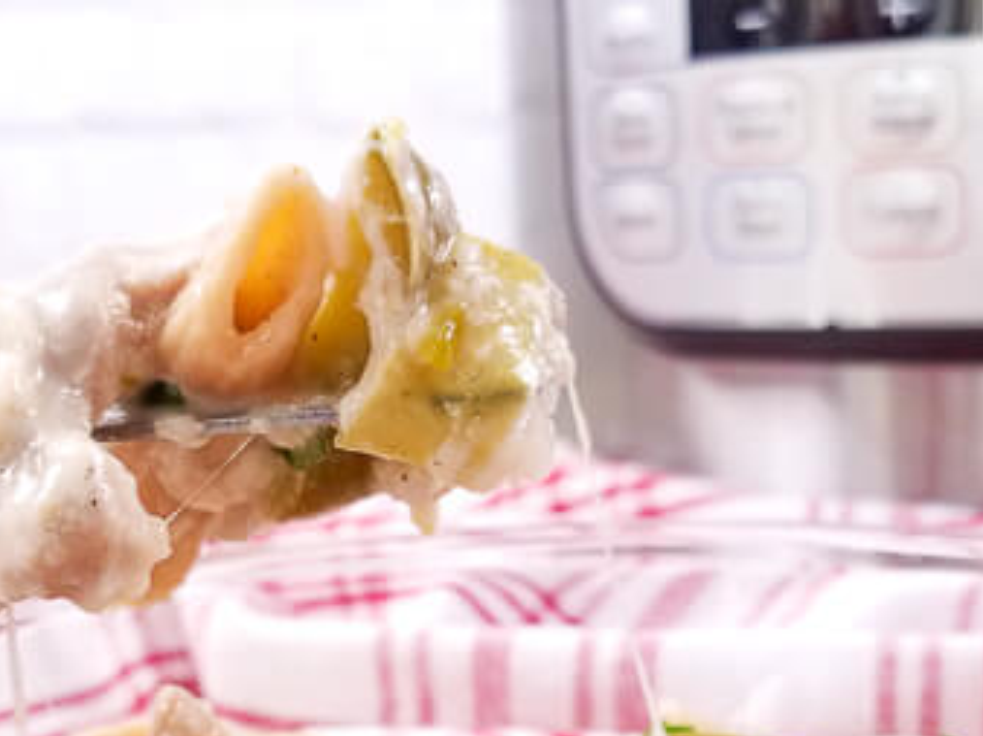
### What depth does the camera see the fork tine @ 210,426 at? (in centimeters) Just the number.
29

